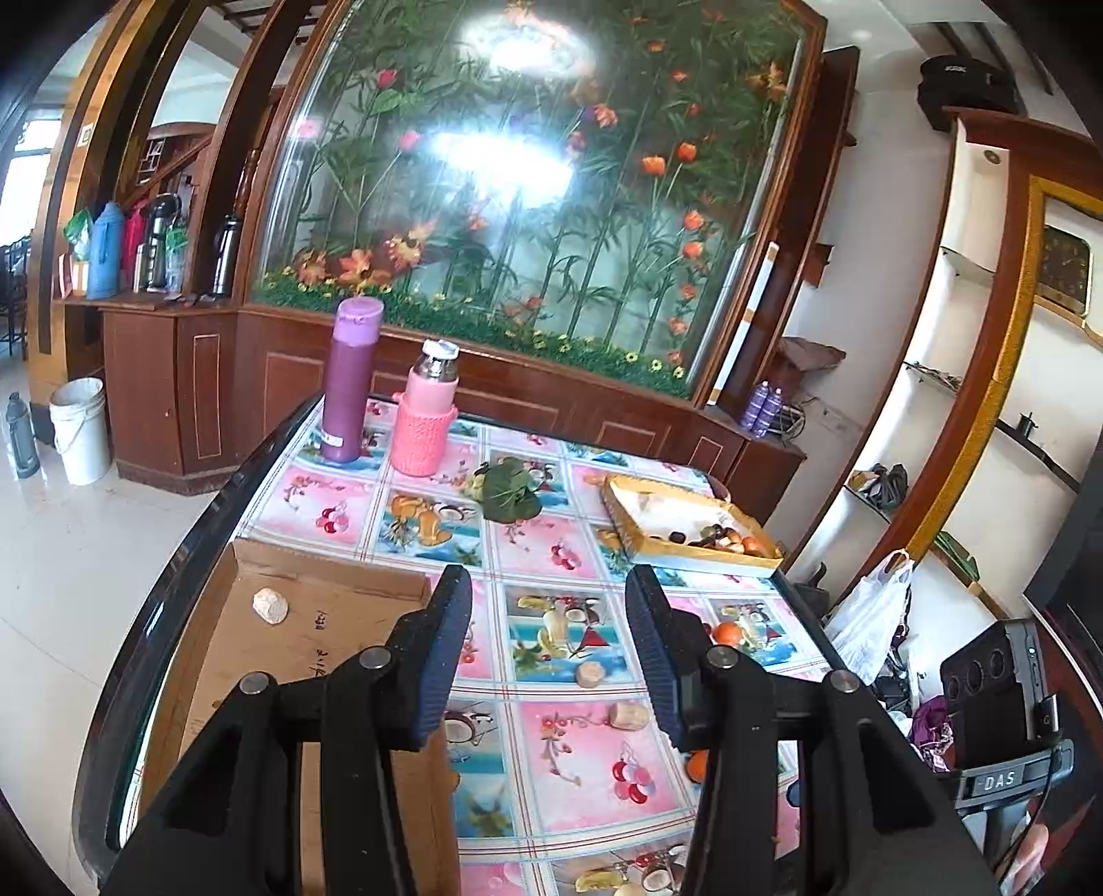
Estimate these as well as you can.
Relative to the camera, the purple flask near 349,380 sits at a depth of 50.5 centimeters.
distance from the pink bottle near 424,420 to the yellow box near 689,517 is roughly 49.5 centimeters
As the crow flies, the purple flask near 349,380 to the cardboard tray near 310,620 is 31.5 centimeters.
Measured across, the pink bottle near 424,420 comes to 8.4 centimeters.
